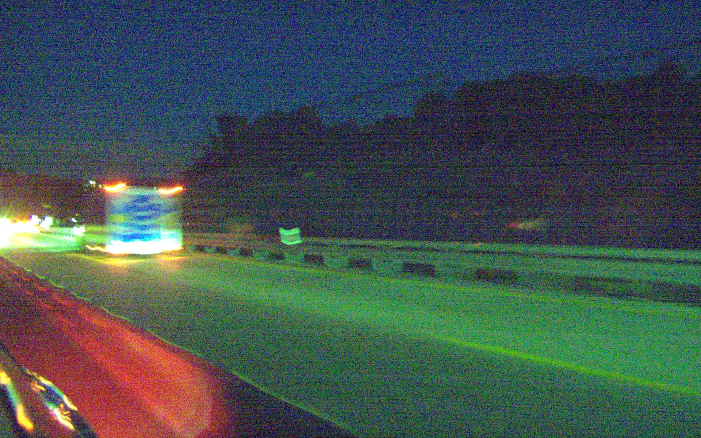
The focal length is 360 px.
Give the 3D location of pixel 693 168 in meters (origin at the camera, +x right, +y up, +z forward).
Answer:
(52.77, 7.29, 55.17)

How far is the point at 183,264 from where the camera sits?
13519 millimetres

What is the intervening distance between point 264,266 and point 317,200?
6608cm

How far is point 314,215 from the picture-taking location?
77.9 metres

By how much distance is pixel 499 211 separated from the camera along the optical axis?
51564 mm

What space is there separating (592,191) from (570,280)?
54261mm

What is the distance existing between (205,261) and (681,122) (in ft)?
322

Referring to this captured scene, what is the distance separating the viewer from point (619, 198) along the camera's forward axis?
49.6 m

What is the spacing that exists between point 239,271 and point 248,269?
1.95 feet

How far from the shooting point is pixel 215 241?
15663 mm

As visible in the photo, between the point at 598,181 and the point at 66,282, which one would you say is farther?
the point at 598,181

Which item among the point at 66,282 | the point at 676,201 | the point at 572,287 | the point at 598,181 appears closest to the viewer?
the point at 572,287

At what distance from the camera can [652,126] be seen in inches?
2903

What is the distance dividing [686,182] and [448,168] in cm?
3455

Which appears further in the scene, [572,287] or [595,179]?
[595,179]

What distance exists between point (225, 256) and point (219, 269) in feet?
11.2

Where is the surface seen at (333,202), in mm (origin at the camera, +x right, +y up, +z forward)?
(-2287, 3017, 74512)

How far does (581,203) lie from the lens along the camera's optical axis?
5062cm

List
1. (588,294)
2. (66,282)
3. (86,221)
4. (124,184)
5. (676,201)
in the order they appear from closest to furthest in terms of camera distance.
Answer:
(588,294) → (66,282) → (124,184) → (86,221) → (676,201)

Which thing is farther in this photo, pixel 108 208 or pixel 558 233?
pixel 558 233

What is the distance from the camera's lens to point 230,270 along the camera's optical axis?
11387 millimetres

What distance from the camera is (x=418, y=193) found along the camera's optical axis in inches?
2366

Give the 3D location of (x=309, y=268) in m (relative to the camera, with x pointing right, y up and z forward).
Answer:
(-1.12, -1.55, 11.38)
